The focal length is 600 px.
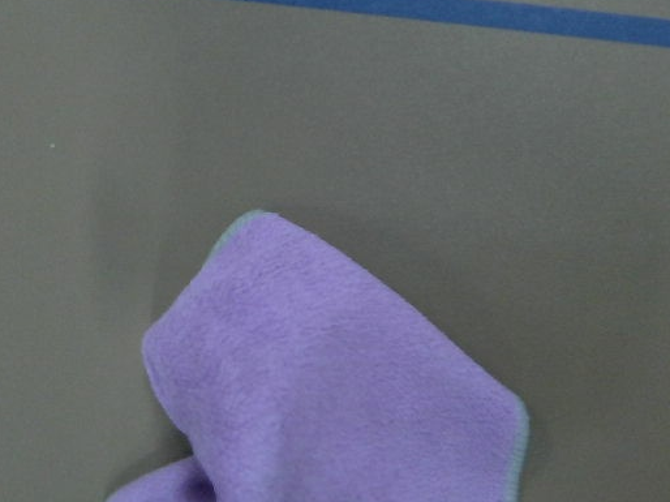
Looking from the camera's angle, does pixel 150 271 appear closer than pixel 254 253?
No

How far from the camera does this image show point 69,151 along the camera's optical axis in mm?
234

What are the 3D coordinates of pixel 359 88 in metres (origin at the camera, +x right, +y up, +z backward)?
(0.009, 0.061, -0.225)

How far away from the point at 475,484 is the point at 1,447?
0.18 m

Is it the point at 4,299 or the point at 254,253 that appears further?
the point at 4,299

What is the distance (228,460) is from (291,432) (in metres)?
0.02

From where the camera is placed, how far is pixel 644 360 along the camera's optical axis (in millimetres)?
221

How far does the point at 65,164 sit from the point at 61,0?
0.06 meters

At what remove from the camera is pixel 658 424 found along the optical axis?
221 millimetres

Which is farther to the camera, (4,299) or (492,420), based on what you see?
(4,299)

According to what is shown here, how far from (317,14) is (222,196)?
77 mm

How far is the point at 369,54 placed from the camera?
224 millimetres

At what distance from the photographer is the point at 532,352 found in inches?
8.78

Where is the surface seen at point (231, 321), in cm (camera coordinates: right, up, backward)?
(-3.5, -2.4, -20.6)

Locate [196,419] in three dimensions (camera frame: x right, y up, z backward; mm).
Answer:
(-46, -56, -201)

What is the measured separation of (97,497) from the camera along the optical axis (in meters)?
0.24

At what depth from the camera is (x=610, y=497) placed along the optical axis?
8.77 inches

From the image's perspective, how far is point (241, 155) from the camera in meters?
0.23

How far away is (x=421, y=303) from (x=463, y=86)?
81 mm

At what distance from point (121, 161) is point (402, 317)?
0.12 meters

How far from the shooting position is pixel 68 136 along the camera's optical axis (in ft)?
0.77
